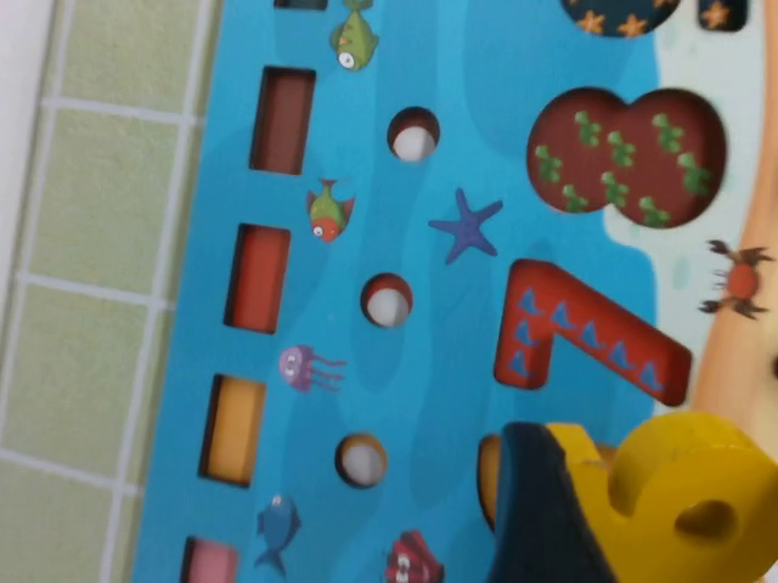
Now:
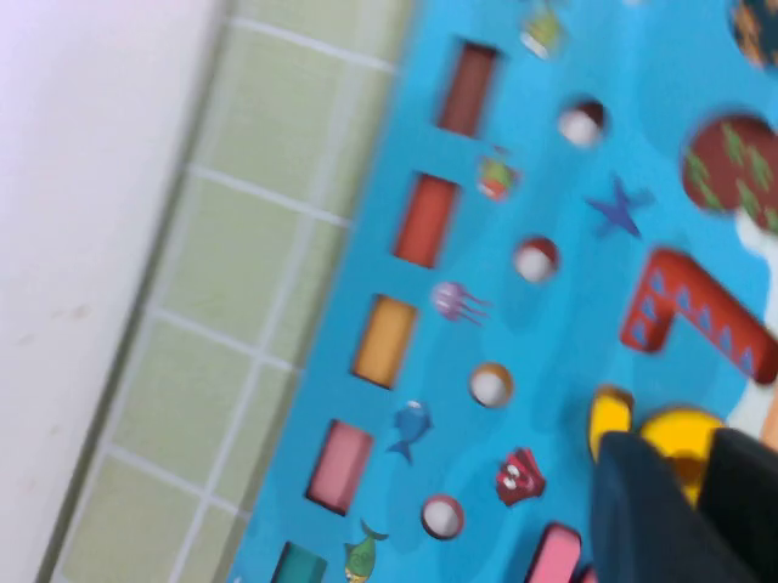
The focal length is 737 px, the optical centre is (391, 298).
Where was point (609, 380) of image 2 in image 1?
[492, 429]
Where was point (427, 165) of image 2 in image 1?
[250, 215]
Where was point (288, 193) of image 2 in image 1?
[109, 274]
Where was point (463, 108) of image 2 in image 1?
[281, 144]
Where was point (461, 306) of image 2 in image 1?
[312, 372]
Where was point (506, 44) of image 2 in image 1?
[317, 63]
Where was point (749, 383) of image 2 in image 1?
[656, 404]
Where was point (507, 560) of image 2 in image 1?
out of view
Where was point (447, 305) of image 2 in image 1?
[297, 373]
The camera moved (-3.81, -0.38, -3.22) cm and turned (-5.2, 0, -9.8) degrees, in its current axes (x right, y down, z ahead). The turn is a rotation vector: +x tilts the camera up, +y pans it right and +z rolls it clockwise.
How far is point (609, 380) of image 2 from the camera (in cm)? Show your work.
Match in image 1: (492, 429)
Lens distortion: small
With the camera's turn undone = (492, 429) rotated by (5.2, 0, 9.8) degrees = (473, 376)
Shift in x = 473 - 609 = -136 px
Pixels from centre = 473 - 391 = 82 px
Depth = (focal length * move right - pixels from centre * move ahead) / shift = (737 * (-3.81) - 82 * (-3.22)) / (-136) = (-2807.97 - (-264.04)) / (-136) = -2543.93 / (-136) = 18.7 cm
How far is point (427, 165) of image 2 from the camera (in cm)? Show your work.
Match in image 1: (250, 215)
Lens distortion: small
With the camera's turn undone = (250, 215) rotated by (5.2, 0, 9.8) degrees = (270, 123)
Shift in x = 270 - 427 = -157 px
Pixels from centre = 270 - 391 = -121 px
Depth = (focal length * move right - pixels from centre * move ahead) / shift = (737 * (-3.81) - (-121) * (-3.22)) / (-157) = (-2807.97 - 389.62) / (-157) = -3197.59 / (-157) = 20.4 cm
